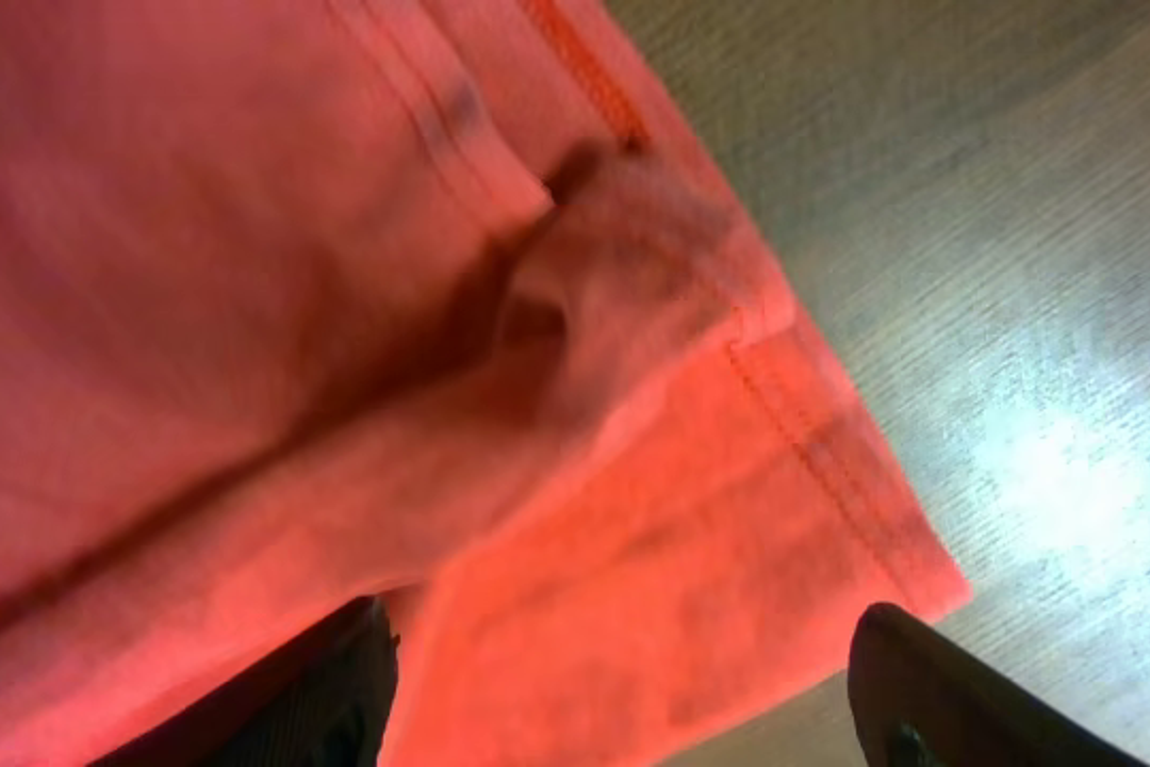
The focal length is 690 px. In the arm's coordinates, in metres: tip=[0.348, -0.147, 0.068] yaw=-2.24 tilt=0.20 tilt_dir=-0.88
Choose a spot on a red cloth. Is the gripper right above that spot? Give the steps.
Red cloth: at (341, 373)
Where the gripper would land: (611, 470)
Gap right in the image ~ -0.059 m
Gap up in the image ~ 0.022 m
Image right, in the arm's axes = (cos(yaw), sin(yaw)) = (cos(-2.24), sin(-2.24)) = (-0.620, -0.784)
Image up, in the arm's axes = (-sin(yaw), cos(yaw)) = (0.784, -0.620)
Move = gap right * image right + gap up * image up = -0.059 * (-0.620, -0.784) + 0.022 * (0.784, -0.620) = (0.054, 0.033) m
New position = tip + move = (0.348, -0.147) + (0.054, 0.033) = (0.402, -0.114) m
Distance to move = sqrt(0.054**2 + 0.033**2) = 0.063 m
Lined up (within 0.02 m)? 0.063 >= 0.02, so no
